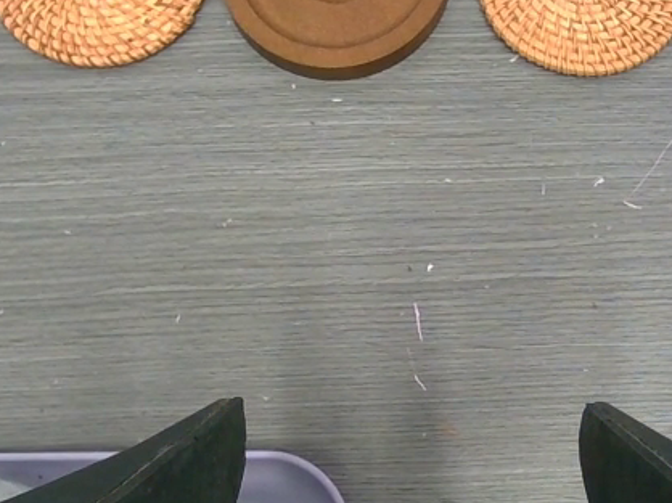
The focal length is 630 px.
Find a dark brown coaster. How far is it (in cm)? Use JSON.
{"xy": [328, 12], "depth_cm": 28.9}
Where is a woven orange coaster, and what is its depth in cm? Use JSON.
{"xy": [579, 10], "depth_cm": 29.2}
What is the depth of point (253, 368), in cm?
27.4
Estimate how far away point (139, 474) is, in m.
0.097
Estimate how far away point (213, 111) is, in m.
0.292
